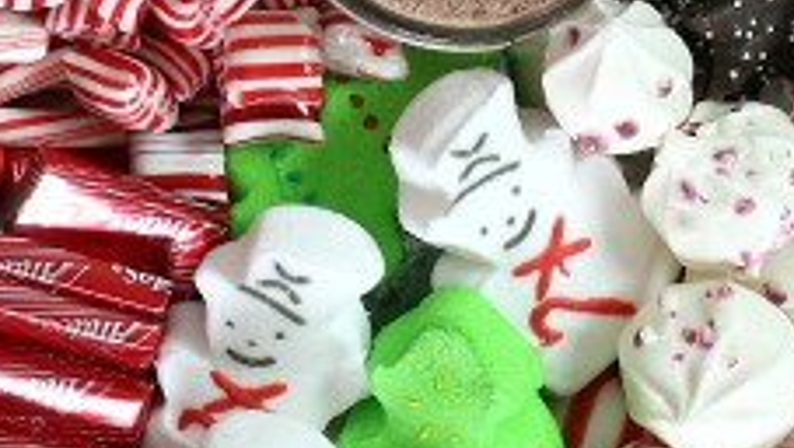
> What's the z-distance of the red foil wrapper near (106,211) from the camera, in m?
0.768 meters
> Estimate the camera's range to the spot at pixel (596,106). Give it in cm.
76.1 centimeters
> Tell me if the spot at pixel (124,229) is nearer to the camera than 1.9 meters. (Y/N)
Y
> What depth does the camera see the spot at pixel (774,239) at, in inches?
30.1 inches
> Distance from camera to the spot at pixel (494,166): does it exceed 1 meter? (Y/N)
N
